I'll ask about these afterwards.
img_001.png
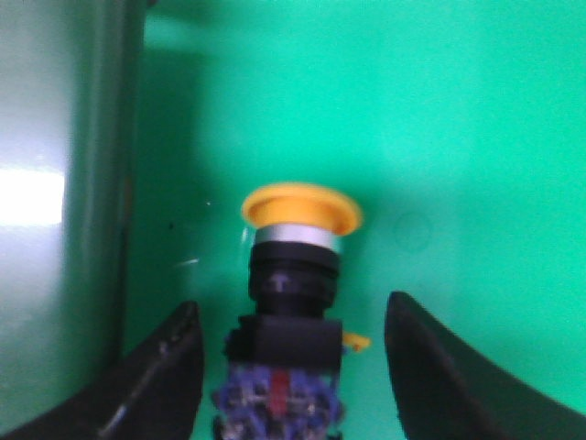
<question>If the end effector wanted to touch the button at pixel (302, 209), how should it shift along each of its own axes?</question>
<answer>0.0 centimetres to the right, 2.7 centimetres up, 2.0 centimetres forward</answer>
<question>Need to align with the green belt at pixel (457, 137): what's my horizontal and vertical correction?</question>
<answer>6.6 centimetres to the right, 3.3 centimetres up</answer>
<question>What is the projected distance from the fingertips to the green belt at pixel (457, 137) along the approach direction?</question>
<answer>approx. 8.8 centimetres</answer>
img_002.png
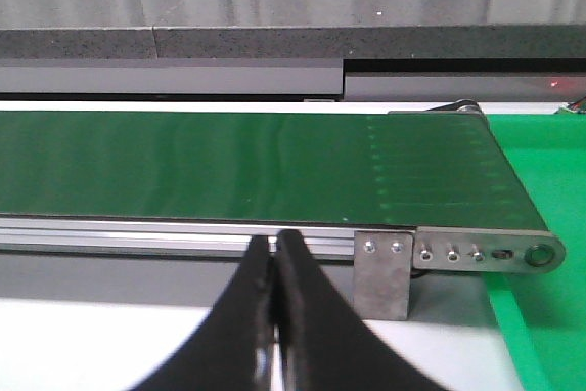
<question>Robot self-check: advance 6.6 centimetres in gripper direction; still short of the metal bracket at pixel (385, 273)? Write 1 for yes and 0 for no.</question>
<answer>1</answer>
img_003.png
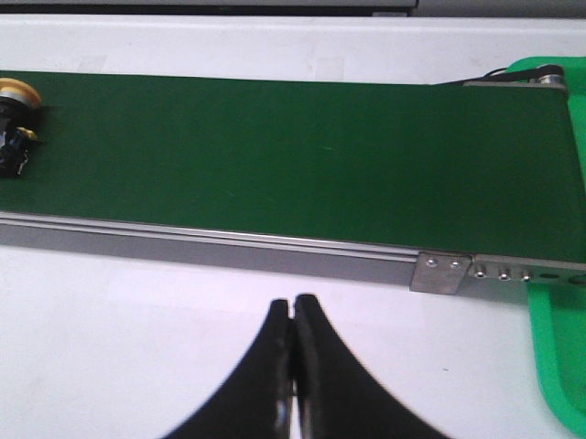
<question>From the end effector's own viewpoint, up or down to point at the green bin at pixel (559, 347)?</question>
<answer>down</answer>
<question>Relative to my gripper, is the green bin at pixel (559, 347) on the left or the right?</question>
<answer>right</answer>
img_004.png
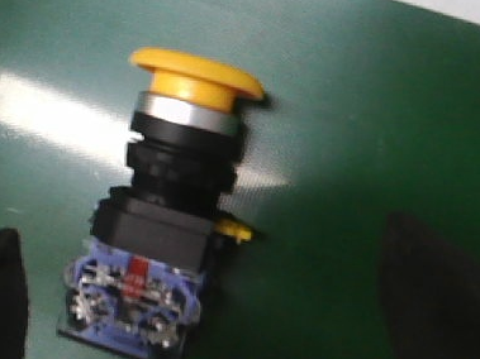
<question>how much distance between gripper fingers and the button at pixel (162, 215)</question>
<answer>approx. 3.9 centimetres</answer>
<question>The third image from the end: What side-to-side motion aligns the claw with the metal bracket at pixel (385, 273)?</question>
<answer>6.5 centimetres to the right</answer>
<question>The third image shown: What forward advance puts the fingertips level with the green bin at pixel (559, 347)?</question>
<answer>approx. 17.5 centimetres</answer>
